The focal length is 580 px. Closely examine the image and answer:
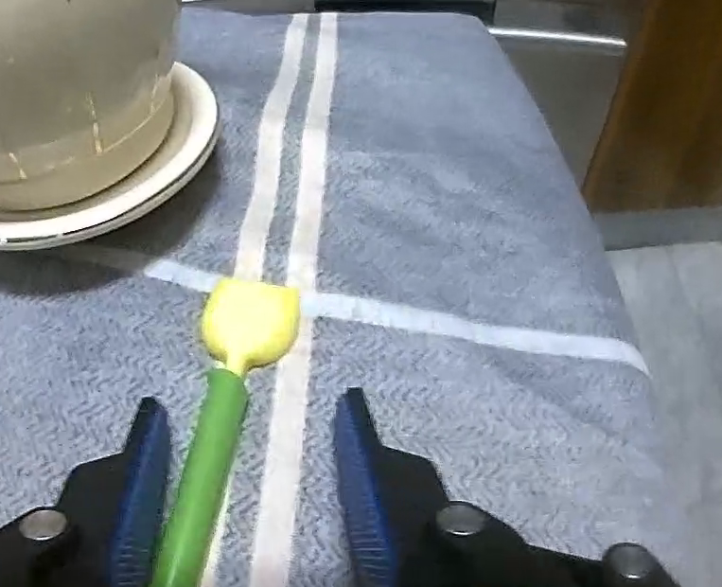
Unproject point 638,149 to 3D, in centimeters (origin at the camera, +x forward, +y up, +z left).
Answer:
(75.3, 19.7, -40.5)

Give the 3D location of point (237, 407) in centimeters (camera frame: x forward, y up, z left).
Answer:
(12.9, -2.6, 2.7)

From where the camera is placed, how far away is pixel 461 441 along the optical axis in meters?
0.13

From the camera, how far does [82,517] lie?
78 millimetres

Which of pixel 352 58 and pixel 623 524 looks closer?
pixel 623 524

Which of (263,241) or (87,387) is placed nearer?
(87,387)

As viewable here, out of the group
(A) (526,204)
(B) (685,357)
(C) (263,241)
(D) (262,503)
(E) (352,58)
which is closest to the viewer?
(D) (262,503)

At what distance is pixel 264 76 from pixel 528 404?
16.2 cm

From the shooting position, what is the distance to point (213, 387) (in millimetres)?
131

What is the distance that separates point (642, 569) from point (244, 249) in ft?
0.43

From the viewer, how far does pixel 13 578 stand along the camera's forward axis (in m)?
0.06

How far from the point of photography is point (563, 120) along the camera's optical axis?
2.252ft

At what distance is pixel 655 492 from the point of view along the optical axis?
12.5cm

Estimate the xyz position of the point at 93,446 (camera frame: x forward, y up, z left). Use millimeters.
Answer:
(121, -36, 60)

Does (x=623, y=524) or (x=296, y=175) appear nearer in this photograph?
(x=623, y=524)

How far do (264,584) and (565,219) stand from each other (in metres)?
0.14

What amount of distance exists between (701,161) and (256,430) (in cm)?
91.9

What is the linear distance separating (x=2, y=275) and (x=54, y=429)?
2.27 inches

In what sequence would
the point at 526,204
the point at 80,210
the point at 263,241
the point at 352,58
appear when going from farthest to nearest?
the point at 352,58, the point at 526,204, the point at 263,241, the point at 80,210

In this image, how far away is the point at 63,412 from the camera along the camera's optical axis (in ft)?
0.41

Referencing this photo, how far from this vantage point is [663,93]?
0.68 m

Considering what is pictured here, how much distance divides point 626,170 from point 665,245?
25.7cm

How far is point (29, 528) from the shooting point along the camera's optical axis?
0.07 meters
